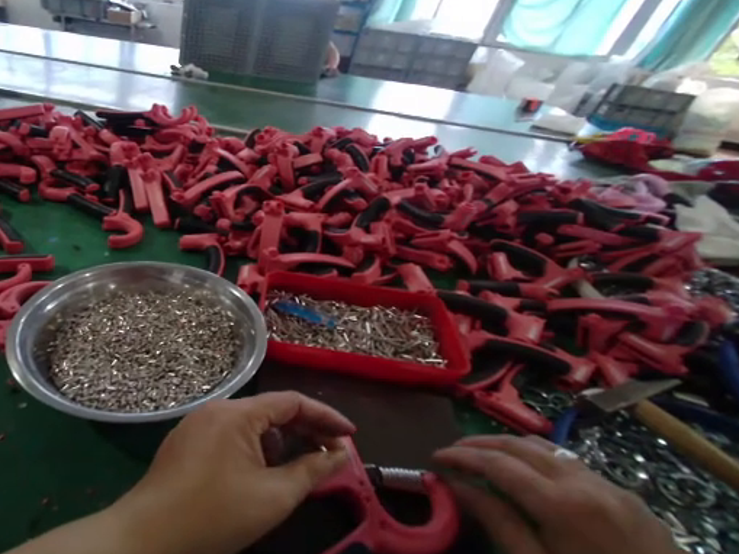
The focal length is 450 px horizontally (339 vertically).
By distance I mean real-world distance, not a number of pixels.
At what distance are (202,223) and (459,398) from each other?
37.4cm

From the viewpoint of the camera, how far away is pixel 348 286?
461mm

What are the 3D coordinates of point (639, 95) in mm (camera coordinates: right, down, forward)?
(2875, -2693, 5558)

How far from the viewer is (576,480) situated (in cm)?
28.4

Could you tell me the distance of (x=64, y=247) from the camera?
17.17 inches

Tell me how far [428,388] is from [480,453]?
120 mm

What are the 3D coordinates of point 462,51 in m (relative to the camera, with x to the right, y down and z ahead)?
(1.101, -3.541, 5.324)

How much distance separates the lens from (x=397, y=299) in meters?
0.478

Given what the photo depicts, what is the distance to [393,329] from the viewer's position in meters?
0.461

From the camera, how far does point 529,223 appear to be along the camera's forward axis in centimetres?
71.0

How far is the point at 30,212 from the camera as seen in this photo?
1.539 feet

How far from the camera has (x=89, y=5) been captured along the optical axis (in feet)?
13.795

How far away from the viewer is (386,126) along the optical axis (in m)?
5.442

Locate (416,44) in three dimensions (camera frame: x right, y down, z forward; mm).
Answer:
(553, -3468, 4921)

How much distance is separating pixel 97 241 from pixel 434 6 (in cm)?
627.4

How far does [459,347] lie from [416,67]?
18.761ft
